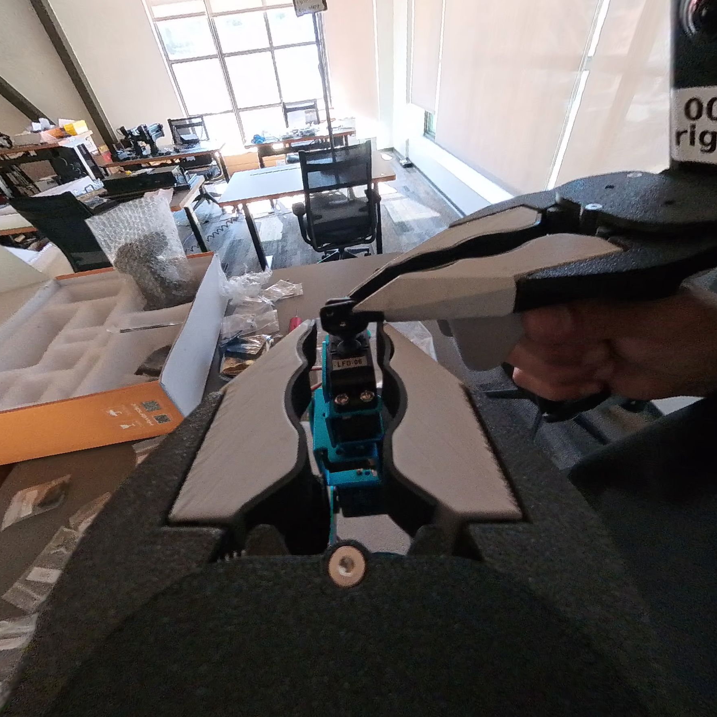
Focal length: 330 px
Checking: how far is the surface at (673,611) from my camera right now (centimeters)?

19.6 centimeters.

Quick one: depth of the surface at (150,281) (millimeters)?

531 millimeters.

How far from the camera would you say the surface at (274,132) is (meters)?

3.627 meters.

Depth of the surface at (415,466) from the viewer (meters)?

0.073 meters.

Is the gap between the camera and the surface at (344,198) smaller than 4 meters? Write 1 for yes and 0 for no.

1

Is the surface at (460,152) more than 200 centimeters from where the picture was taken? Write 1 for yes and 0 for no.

1

